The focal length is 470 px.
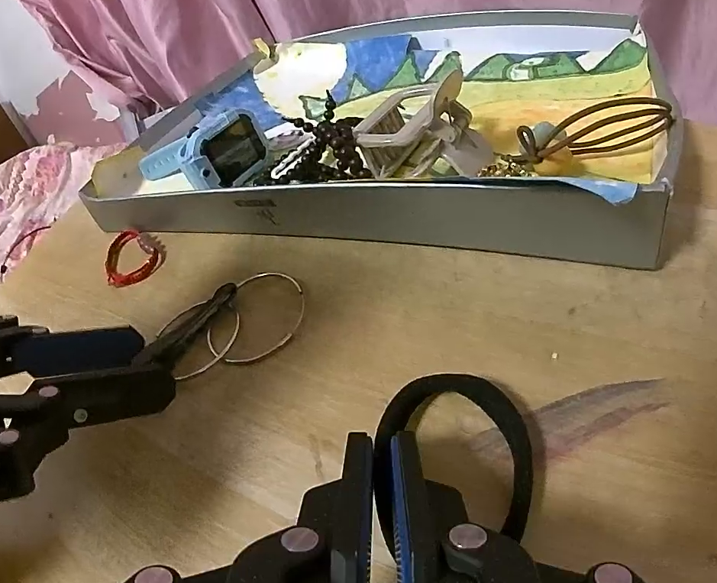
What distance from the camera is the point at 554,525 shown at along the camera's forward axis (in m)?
0.101

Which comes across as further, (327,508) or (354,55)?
(354,55)

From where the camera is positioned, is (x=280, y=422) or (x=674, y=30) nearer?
(x=280, y=422)

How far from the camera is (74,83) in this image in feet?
4.943

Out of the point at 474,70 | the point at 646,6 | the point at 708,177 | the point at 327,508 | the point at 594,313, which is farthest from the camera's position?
the point at 646,6

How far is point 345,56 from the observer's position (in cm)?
38.4

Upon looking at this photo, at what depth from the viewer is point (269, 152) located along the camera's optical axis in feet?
0.915

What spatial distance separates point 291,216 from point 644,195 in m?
0.142

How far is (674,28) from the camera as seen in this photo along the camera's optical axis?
0.509 meters

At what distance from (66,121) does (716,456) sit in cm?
231.4

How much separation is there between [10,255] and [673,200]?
1.636 m

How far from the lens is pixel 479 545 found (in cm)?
7.2

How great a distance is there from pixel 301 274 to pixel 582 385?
0.122 meters

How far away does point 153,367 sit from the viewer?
15.5 centimetres

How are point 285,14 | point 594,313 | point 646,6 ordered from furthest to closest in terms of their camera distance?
point 285,14 → point 646,6 → point 594,313

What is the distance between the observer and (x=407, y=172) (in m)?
0.200

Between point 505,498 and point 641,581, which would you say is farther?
point 505,498

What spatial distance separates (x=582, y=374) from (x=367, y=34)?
35.4 centimetres

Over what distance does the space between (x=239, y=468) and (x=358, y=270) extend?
0.297 ft

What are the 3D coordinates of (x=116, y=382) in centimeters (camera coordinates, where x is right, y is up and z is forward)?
(-8.3, -2.9, 14.3)

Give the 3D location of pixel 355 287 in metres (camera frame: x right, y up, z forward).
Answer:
(-0.001, 0.001, 0.184)

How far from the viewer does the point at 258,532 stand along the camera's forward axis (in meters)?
0.123

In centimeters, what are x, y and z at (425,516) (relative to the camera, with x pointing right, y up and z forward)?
(1.3, -4.3, 8.2)
